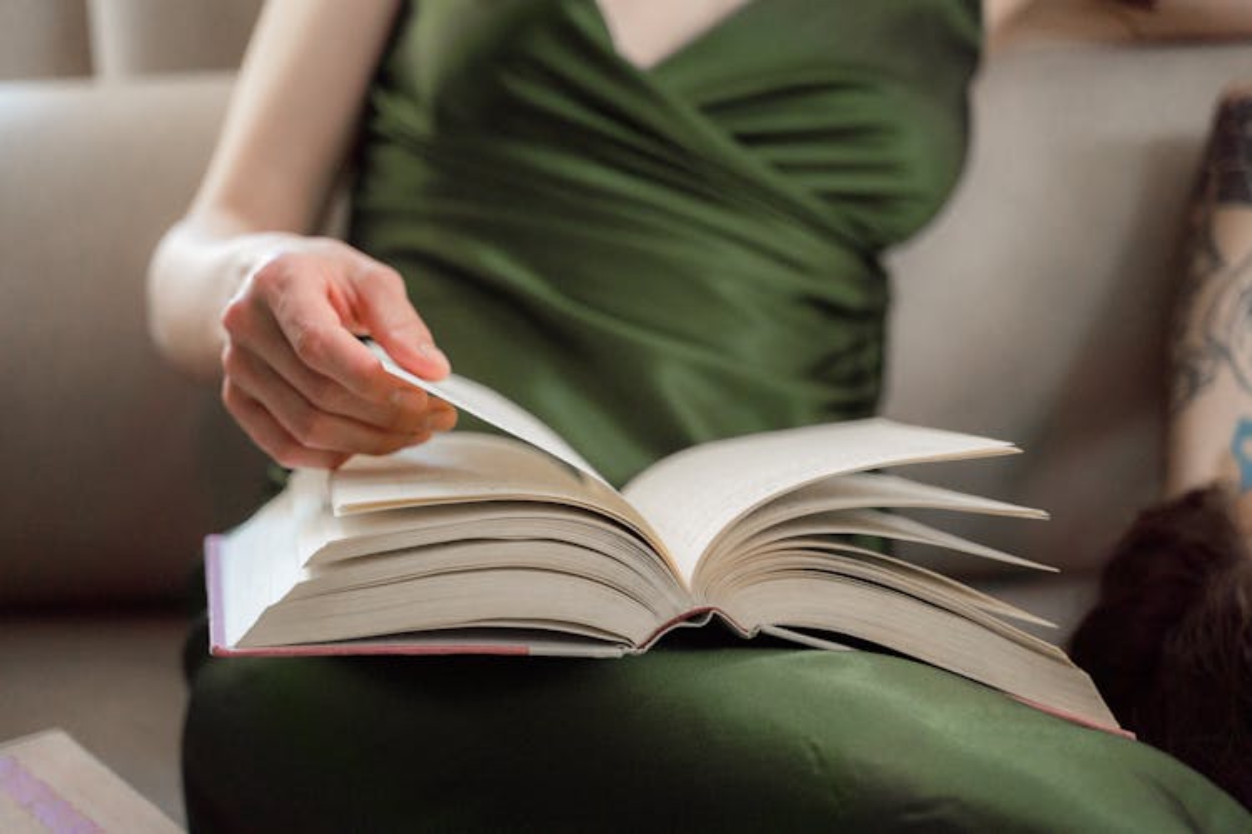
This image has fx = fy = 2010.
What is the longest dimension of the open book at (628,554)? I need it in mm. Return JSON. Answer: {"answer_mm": 256}
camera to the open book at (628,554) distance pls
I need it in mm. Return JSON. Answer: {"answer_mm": 610}
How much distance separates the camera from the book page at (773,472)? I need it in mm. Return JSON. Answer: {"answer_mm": 661}
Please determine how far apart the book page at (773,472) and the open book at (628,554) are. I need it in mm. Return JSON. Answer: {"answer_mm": 73}
